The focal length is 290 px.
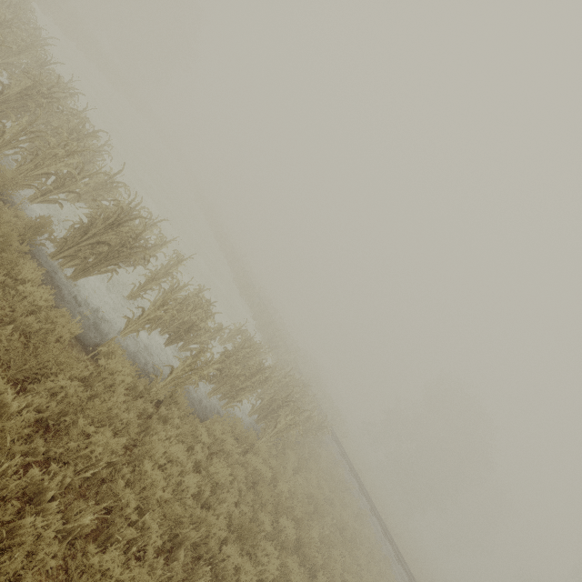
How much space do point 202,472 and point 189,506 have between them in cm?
69

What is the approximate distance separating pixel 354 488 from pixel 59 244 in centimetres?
1997

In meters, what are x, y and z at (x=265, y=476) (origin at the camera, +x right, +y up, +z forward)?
(-0.73, -5.21, 8.15)

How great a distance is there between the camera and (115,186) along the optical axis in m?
8.62

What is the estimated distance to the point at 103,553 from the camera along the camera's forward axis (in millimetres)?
3662

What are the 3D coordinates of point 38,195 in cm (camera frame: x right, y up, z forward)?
(-524, 197, 605)

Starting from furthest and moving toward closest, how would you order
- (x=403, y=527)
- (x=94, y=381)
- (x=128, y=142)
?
(x=403, y=527), (x=128, y=142), (x=94, y=381)

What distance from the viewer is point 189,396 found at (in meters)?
7.96

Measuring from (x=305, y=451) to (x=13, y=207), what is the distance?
14115 millimetres

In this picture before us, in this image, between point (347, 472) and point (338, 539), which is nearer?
point (338, 539)

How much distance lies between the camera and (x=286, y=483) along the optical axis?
9.52 meters

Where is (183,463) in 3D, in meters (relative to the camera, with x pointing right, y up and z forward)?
(-2.08, -3.33, 5.62)

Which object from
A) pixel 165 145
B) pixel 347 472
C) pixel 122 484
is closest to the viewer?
pixel 122 484

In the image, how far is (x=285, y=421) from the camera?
391 inches

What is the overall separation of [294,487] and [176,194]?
32.0 m

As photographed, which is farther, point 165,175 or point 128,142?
point 165,175

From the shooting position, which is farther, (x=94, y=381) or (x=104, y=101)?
(x=104, y=101)

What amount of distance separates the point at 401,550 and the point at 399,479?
1649cm

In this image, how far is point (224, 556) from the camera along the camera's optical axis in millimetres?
5129

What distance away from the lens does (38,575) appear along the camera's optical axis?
299 cm
